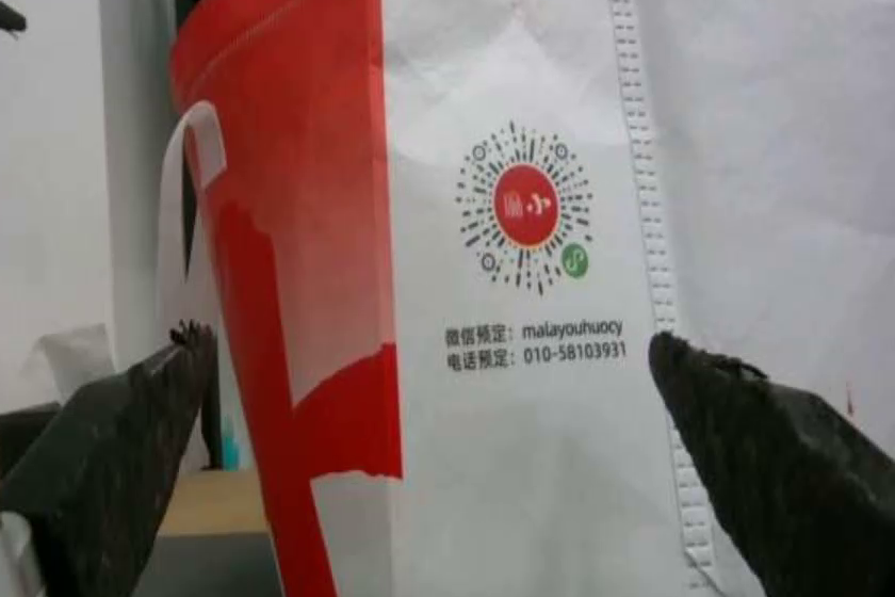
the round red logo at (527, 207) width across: 0.9 inches
